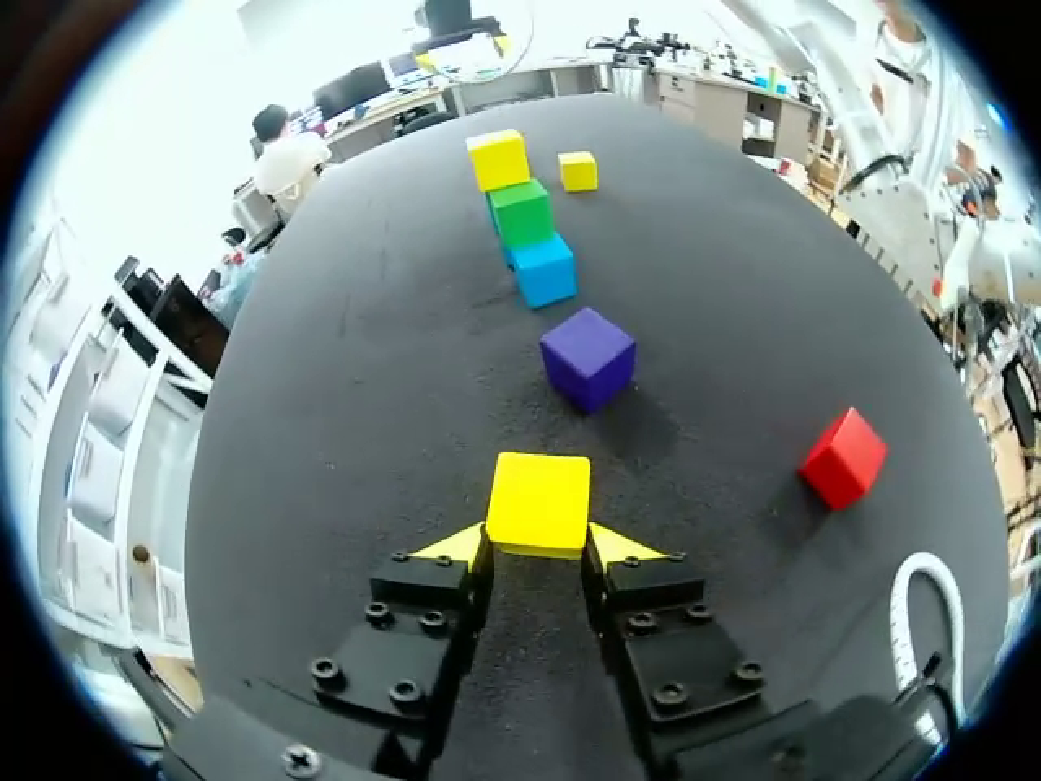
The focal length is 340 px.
### Vertically in the image, from the blue cube at (544, 264) to the yellow cube at (540, 492): up or down?
a) down
b) up
a)

### Looking at the green cube at (522, 207), would the yellow cube at (540, 492) have to come closer to the camera or go farther from it to end up there?
a) closer
b) farther
b)

### Up or down in the image: which way must the yellow cube at (540, 492) move to reach the green cube at (522, 207)?
a) down
b) up
b)

### does moving the yellow cube at (540, 492) to the blue cube at (544, 264) mean bringing it closer to the camera or farther from the camera?
a) farther
b) closer
a)

